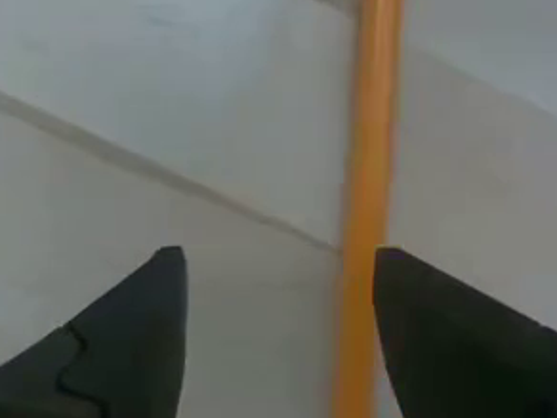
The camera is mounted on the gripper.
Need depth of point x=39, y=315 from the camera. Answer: 12.2 centimetres
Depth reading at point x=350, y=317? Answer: 12.9 centimetres
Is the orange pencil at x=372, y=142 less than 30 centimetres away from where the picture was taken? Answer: Yep
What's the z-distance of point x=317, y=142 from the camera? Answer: 12.7 centimetres
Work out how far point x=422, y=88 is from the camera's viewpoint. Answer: 12.9 centimetres
